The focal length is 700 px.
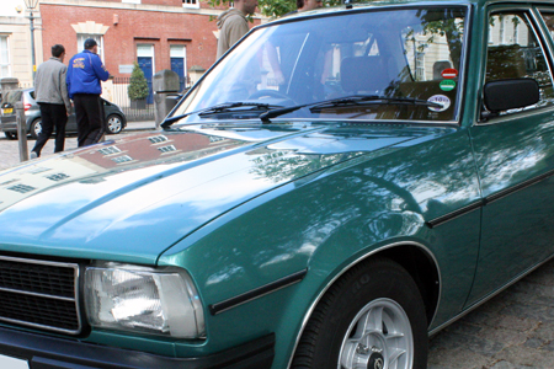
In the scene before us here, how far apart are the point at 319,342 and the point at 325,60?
1745mm

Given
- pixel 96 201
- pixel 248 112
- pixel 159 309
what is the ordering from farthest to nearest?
1. pixel 248 112
2. pixel 96 201
3. pixel 159 309

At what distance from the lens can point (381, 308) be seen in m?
2.42

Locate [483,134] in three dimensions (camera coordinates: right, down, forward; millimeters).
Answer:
(903, -218, 3051)

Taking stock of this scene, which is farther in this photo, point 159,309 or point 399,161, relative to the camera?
point 399,161

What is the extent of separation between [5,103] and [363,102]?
18647mm

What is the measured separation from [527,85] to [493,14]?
1.82ft

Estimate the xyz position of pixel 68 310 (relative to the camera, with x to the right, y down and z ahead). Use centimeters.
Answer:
(-63, 38, 209)

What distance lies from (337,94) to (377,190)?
3.21ft

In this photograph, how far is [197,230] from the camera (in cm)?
200

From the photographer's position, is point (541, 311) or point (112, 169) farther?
point (541, 311)

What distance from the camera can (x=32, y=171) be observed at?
288cm

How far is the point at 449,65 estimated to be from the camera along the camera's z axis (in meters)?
3.16

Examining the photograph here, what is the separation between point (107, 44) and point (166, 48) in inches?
109

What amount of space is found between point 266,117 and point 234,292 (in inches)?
60.4

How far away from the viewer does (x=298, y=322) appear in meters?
2.08

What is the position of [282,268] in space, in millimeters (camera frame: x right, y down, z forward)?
(17, 251, 2061)

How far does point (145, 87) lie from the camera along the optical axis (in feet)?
92.1

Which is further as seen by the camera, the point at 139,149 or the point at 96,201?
the point at 139,149

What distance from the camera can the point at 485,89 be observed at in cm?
303

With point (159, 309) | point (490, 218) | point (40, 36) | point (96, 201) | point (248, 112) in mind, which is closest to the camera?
point (159, 309)

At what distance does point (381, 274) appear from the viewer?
234 cm

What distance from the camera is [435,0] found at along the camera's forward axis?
3.46m
